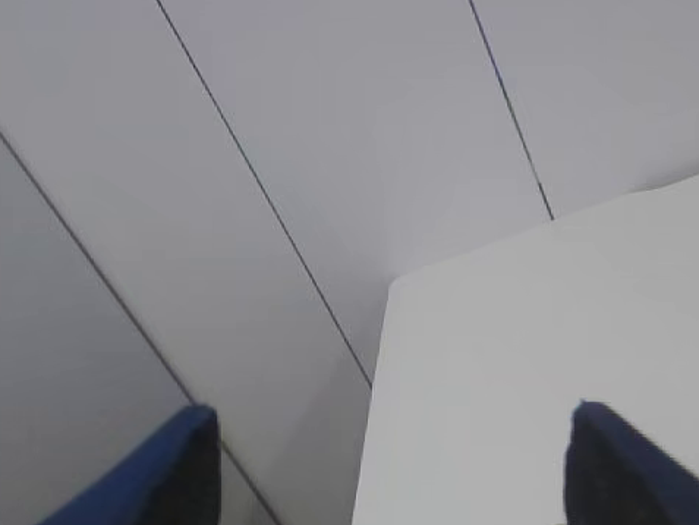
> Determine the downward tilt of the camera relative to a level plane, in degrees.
21°
